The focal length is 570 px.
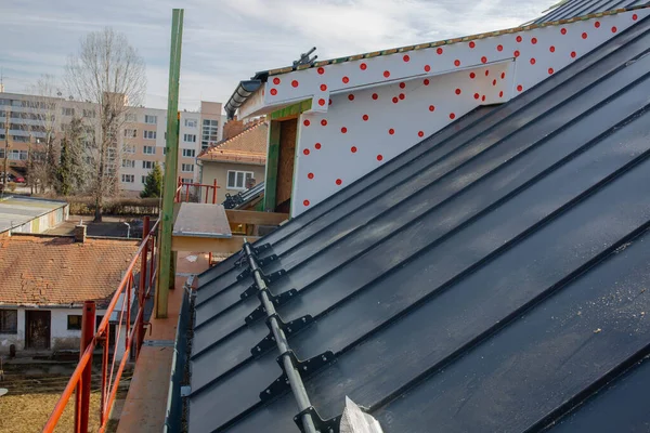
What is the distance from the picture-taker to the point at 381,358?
2.64 m

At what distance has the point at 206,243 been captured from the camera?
6.29m

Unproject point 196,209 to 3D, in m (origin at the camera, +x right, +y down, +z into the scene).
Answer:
(-1.88, -0.10, 8.34)

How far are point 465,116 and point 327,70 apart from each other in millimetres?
1792

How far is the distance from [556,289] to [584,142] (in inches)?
71.6

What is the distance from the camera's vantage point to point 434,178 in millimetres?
4934

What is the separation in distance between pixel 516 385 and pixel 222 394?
5.57 feet

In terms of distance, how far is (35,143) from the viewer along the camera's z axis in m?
61.8

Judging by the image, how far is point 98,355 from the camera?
2459 cm

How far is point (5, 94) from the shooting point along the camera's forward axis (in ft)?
260

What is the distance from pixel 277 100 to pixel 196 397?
366 centimetres

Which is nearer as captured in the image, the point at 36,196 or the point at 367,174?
the point at 367,174

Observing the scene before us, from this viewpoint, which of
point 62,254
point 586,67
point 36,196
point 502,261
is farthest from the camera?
point 36,196

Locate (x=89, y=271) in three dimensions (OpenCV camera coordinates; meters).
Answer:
(-11.01, 2.56, 26.58)

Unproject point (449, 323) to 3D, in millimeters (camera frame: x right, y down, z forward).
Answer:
(583, 501, 2672)

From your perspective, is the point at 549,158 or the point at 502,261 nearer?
the point at 502,261

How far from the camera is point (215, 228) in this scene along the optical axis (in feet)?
21.4

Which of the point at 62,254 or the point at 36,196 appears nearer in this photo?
the point at 62,254

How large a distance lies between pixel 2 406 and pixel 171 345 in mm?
18578

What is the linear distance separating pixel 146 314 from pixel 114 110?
29211mm

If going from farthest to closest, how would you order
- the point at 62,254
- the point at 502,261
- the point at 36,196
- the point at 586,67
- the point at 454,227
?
the point at 36,196, the point at 62,254, the point at 586,67, the point at 454,227, the point at 502,261

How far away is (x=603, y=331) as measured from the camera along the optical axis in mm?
2090

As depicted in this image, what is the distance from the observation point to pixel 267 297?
3.91 meters
